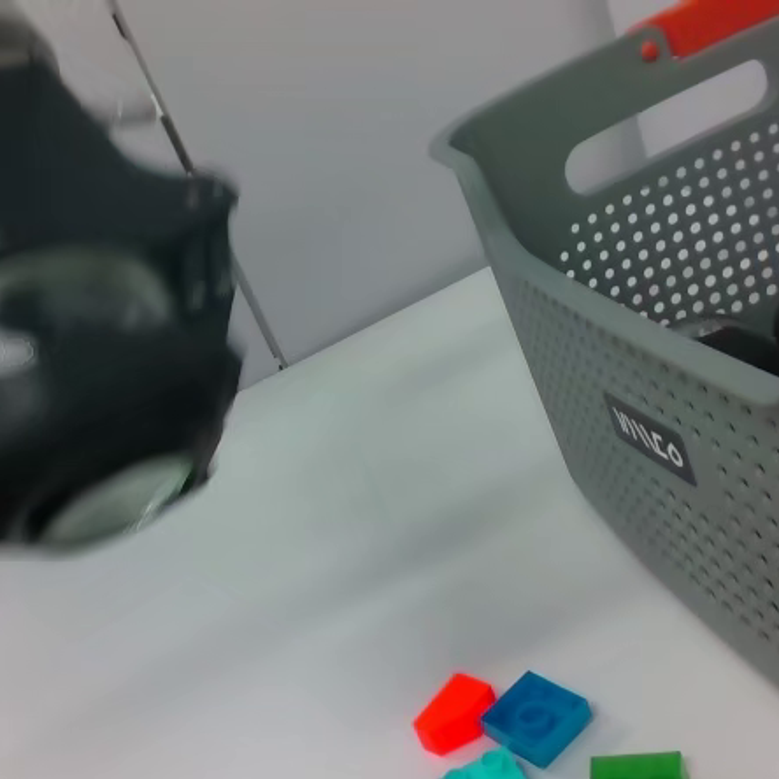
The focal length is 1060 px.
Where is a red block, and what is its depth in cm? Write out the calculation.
Pixel: (448, 723)
Endpoints: (428, 750), (485, 683)
Apparent size = √((485 - 428)² + (750 - 683)²) = 88 px
Real size ≈ 3.6 cm
Distance = focal length × real size / apparent size = 1060 × 3.6 / 88 = 43.4 cm
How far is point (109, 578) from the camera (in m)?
0.67
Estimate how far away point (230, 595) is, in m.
0.60
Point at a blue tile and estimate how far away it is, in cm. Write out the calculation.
Pixel: (537, 718)
Endpoints: (507, 690), (566, 745)
Apparent size = √((566 - 507)² + (745 - 690)²) = 81 px
Real size ≈ 3.3 cm
Distance = focal length × real size / apparent size = 1060 × 3.3 / 81 = 43.2 cm
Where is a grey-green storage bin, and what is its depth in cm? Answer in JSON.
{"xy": [736, 490], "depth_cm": 33.7}
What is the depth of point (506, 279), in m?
0.47
